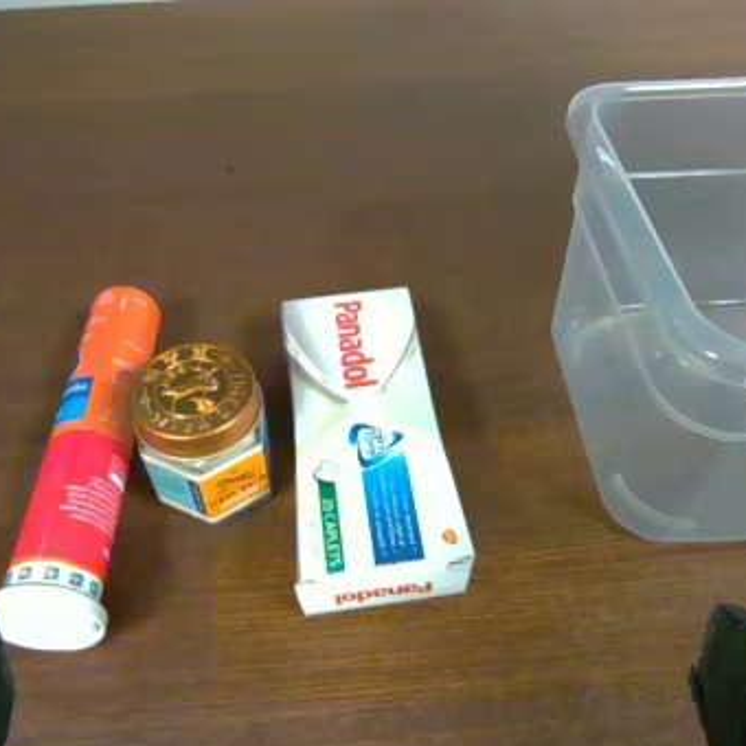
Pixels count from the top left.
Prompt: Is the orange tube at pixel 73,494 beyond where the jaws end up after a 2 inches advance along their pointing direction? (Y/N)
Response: Y

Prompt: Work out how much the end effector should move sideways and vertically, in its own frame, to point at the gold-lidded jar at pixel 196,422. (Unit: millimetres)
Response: Go 50 millimetres left and 31 millimetres down.

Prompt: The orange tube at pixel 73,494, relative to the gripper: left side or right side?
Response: Looks like left.

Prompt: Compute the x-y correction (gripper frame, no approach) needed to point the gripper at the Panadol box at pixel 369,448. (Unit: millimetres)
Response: It's 3 millimetres right and 43 millimetres down.

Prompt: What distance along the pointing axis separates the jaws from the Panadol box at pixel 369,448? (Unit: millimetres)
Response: About 126 millimetres.

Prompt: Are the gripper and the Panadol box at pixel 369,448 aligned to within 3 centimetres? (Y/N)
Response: N

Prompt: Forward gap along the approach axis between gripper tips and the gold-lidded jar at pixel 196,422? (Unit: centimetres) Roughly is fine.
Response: About 12 centimetres along the axis.

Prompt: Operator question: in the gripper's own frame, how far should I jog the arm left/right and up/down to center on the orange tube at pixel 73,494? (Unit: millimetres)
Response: It's 89 millimetres left and 53 millimetres down in the gripper's frame.

